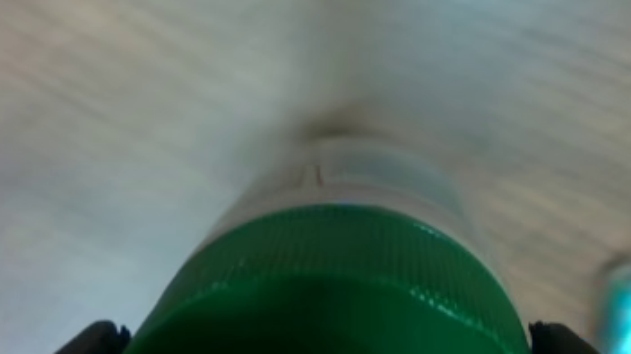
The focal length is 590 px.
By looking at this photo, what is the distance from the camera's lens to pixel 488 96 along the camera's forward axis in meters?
0.198

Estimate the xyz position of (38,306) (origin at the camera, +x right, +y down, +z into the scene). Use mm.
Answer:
(-102, 48, 224)

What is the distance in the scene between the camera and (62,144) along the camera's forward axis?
0.686 feet

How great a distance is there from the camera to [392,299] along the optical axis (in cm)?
6.8

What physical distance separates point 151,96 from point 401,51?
88mm

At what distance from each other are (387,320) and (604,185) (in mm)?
165

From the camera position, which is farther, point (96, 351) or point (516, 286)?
point (516, 286)

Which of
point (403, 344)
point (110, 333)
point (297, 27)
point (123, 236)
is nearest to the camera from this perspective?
point (403, 344)

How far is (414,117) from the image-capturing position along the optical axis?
20.1cm

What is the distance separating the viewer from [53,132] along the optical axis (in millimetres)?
208

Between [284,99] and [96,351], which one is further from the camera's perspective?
[284,99]

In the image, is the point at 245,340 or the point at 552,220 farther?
the point at 552,220

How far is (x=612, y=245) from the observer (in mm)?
208

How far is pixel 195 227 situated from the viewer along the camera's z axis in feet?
0.702

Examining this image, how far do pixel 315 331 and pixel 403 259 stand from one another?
14 millimetres

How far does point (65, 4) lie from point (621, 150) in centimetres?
19.9

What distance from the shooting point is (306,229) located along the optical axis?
0.077 meters

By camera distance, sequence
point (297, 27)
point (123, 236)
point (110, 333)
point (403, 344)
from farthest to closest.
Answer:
point (123, 236)
point (297, 27)
point (110, 333)
point (403, 344)

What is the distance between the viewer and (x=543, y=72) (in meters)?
0.195

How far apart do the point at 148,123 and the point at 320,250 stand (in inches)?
5.86

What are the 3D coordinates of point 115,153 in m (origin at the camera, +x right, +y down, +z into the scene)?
(-0.070, -0.009, 0.209)

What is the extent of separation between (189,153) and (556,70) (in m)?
0.131

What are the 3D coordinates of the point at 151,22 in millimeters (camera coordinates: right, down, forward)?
(-55, -53, 198)
